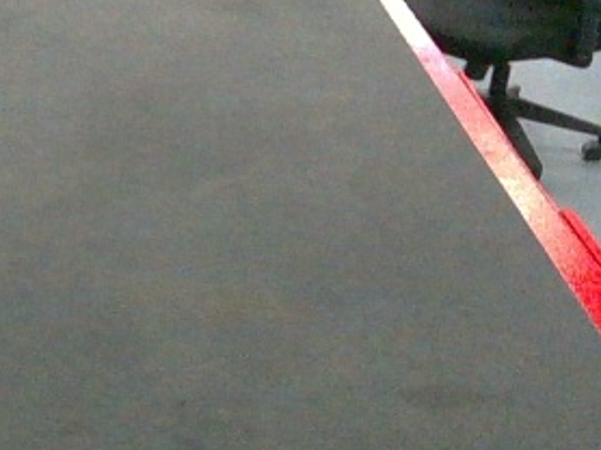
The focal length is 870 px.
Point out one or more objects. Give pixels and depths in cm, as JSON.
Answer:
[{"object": "long dark-matted bench", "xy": [187, 347], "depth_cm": 46.2}]

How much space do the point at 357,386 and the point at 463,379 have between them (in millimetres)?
56

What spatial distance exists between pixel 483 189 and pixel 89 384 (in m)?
0.348

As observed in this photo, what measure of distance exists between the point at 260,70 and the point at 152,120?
0.160m

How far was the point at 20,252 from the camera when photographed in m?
0.527

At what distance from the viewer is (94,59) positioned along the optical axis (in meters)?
0.844

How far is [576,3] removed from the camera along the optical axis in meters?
2.319

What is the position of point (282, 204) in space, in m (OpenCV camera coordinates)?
(-0.014, -0.014, 0.614)

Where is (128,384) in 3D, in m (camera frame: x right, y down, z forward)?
(-0.087, 0.081, 0.432)

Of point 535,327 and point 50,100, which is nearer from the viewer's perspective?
point 535,327

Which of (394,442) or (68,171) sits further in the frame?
(68,171)

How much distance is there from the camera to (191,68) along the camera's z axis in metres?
0.836

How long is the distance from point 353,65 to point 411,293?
0.394 meters

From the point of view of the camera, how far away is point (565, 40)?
2.277m

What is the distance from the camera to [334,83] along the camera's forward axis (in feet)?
2.725

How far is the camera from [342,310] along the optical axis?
0.505m

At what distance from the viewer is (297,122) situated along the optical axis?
0.743 meters

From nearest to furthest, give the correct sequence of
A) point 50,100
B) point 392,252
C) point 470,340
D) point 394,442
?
point 394,442 → point 470,340 → point 392,252 → point 50,100
